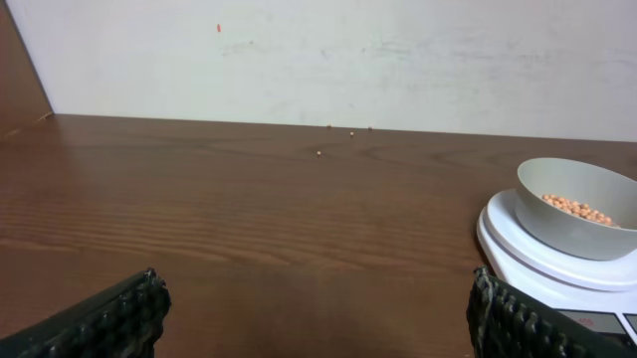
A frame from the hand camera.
Which direction and how far sideways to align the fingertips with the scale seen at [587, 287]? No need to be exact. Answer: Right: 0.23 m
Looking down the gripper's axis, how far ahead of the tips is the scale? No need to be exact. Answer: Roughly 0.13 m
Sideways adjustment for the bowl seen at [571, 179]? No need to be exact. Answer: Right: 0.27 m
How far should the end effector advance along its axis to be level with the bowl? No need to be exact. Answer: Roughly 0.24 m
